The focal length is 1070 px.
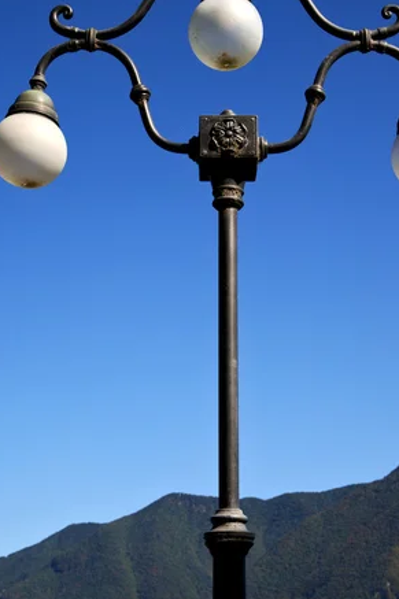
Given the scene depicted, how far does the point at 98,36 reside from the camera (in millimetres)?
6914

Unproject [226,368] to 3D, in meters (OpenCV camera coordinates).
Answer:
(0.15, 0.37, 5.83)

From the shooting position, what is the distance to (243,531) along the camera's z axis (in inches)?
213

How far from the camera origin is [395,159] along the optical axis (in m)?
6.82

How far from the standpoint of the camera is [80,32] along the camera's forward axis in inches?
272

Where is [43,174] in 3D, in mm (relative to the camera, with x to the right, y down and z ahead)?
(-964, -769, 6616)

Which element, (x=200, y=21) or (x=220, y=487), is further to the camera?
(x=200, y=21)

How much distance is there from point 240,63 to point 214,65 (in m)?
0.16

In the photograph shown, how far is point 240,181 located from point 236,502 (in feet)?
6.43

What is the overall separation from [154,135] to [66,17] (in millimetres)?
1283

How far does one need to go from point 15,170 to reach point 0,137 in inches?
8.5

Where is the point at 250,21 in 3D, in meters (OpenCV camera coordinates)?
(0.31, -1.71, 6.61)

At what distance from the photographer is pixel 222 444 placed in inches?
223

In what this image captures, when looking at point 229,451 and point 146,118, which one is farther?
point 146,118

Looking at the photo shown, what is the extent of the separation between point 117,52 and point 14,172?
1.06 metres

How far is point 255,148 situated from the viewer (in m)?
6.30

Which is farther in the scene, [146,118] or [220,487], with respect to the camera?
[146,118]

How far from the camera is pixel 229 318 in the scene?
590 cm

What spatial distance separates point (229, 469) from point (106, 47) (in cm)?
294

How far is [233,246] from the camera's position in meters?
6.14

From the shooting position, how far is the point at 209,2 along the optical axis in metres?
6.58
